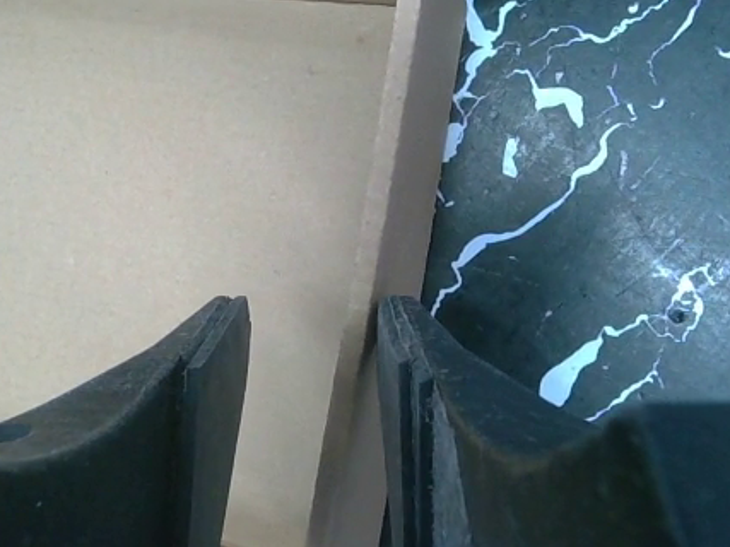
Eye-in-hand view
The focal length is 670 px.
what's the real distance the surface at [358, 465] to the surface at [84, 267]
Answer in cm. Around 12.9cm.
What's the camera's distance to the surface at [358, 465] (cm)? About 16.3cm from the camera.
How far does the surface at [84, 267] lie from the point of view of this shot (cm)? I'd say 23.3cm.
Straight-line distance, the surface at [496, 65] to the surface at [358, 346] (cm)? They're about 9.6cm apart.
